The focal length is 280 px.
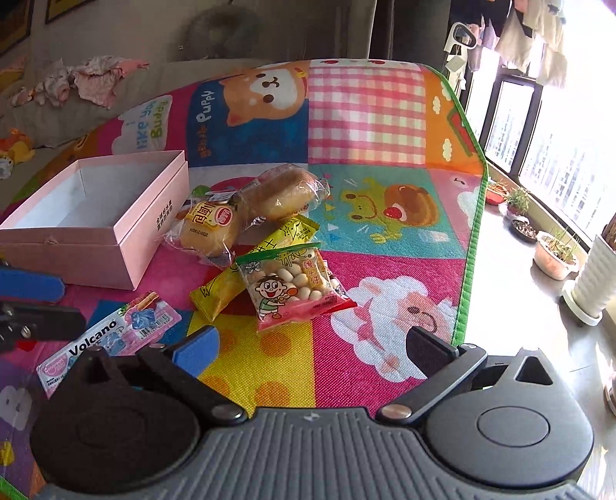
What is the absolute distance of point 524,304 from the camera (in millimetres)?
1034

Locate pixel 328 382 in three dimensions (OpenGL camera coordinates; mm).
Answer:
(12, -86, -188)

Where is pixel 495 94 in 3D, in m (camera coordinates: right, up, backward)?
(1.900, 1.699, -2.145)

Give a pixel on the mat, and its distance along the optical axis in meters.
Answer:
(385,115), 0.412 meters

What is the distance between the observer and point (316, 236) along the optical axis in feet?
1.060

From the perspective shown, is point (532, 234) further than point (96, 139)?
Yes

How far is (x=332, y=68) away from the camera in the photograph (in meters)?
0.412

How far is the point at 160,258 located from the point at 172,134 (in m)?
0.265

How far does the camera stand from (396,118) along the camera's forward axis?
414mm

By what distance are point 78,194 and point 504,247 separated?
5.975ft

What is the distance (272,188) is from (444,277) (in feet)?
0.673

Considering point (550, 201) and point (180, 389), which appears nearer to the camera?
point (180, 389)

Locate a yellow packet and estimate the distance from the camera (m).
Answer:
(219, 289), 0.221 m

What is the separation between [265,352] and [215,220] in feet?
0.451

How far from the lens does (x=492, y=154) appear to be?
240.0 centimetres

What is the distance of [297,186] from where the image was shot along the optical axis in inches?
11.00

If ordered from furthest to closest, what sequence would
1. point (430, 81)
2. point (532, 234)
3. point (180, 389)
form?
point (532, 234) > point (430, 81) > point (180, 389)

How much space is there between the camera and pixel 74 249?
0.193 meters

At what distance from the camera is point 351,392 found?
7.19 inches
